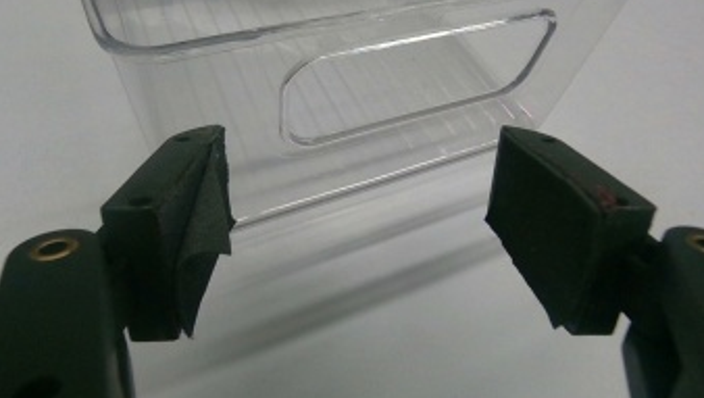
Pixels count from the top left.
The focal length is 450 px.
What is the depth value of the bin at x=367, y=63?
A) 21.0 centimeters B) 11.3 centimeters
A) 21.0 centimeters
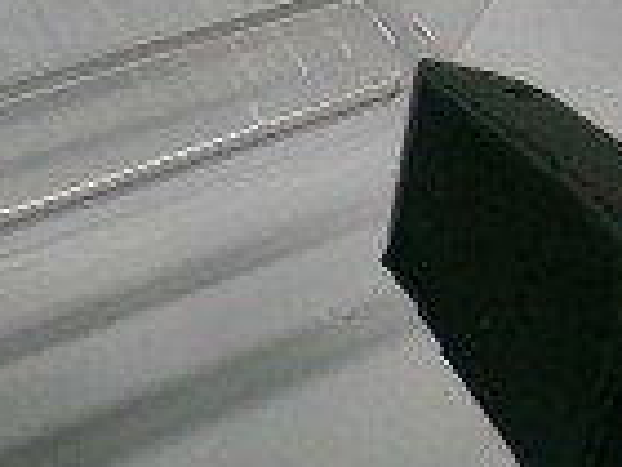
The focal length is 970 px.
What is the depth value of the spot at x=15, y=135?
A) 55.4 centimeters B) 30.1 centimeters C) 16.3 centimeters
C) 16.3 centimeters
